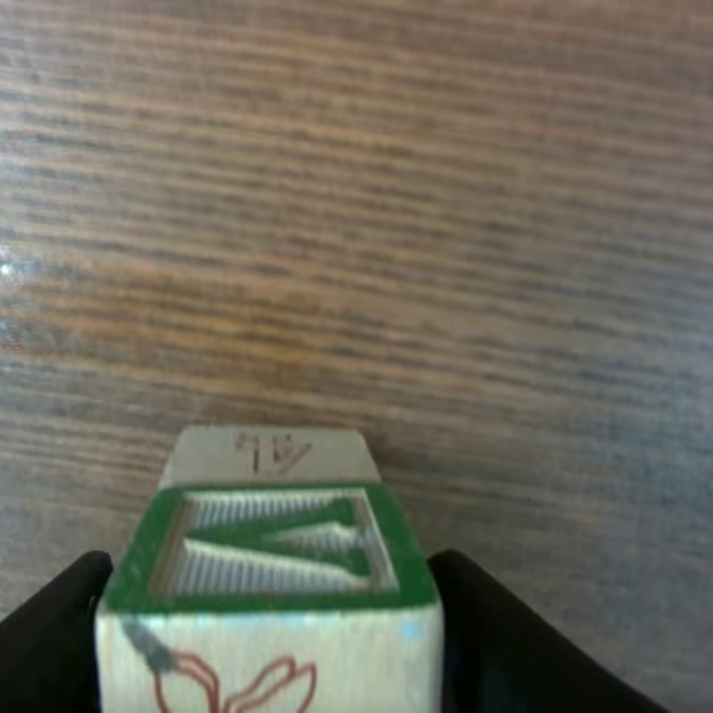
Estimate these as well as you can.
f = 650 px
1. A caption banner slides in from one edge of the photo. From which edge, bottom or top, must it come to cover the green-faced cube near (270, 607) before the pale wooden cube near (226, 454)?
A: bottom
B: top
A
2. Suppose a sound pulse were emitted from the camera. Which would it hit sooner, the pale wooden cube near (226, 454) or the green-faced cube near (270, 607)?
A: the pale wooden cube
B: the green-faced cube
B
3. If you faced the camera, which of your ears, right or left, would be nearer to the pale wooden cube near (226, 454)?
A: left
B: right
B
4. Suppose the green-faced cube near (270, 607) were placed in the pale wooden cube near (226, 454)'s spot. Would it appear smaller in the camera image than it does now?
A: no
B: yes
B
